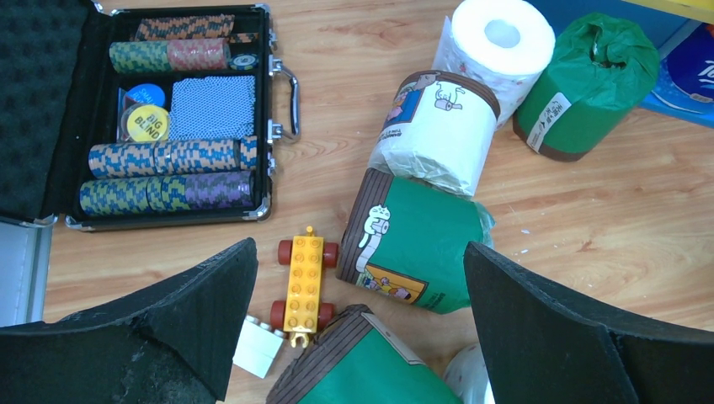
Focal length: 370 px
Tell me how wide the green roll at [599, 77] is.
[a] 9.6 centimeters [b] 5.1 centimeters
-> [a]
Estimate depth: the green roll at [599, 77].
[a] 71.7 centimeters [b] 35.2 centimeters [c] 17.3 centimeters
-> [b]
